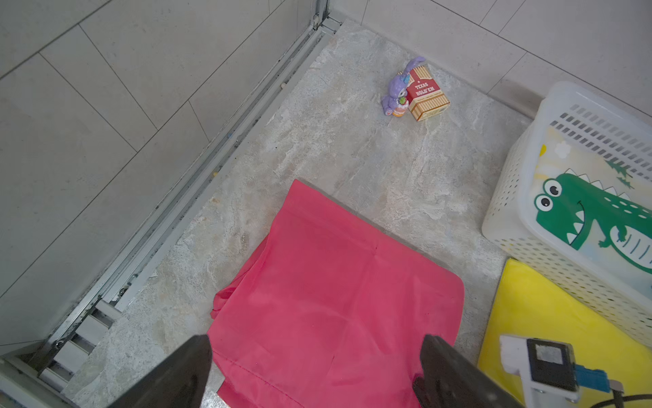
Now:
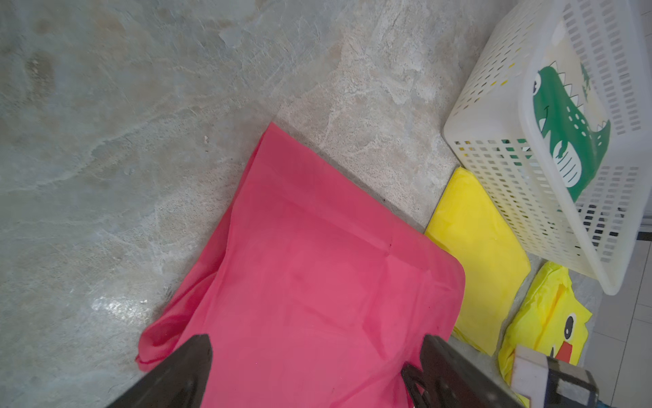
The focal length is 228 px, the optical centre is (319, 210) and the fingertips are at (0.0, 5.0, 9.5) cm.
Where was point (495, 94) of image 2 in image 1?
[508, 205]
